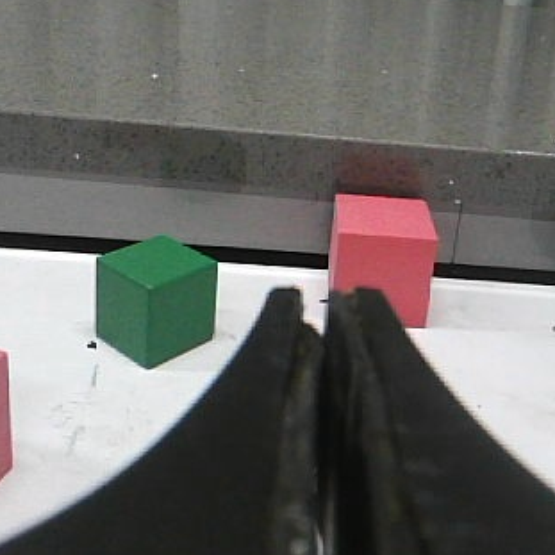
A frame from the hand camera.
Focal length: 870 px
What gripper opening do I need for the green cube located at (156,298)? Use centimeters. Format: JSON
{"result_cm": 6.4}
What's the camera depth reading for the pink cube located at (382,257)? Use centimeters. Format: JSON
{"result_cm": 51.6}
